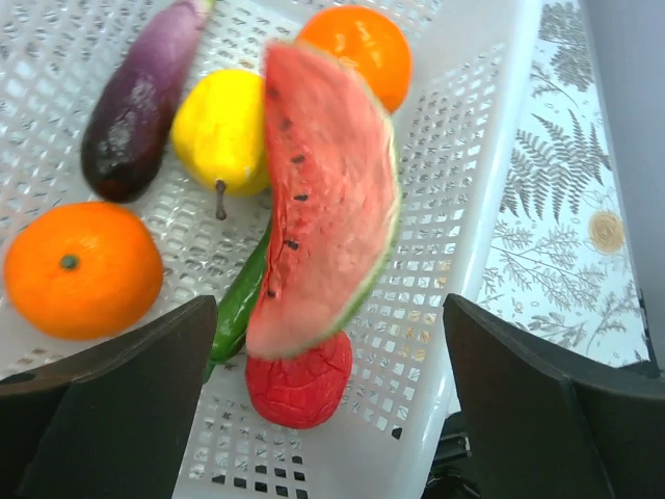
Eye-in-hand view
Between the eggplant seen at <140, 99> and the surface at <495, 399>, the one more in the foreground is the surface at <495, 399>.
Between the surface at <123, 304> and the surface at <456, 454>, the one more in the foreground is the surface at <123, 304>.
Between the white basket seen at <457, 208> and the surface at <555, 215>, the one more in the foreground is the white basket seen at <457, 208>.
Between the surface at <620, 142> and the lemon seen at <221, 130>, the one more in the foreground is the lemon seen at <221, 130>.
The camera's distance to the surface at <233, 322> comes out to 250 mm.
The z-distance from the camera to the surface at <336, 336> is 238 mm.
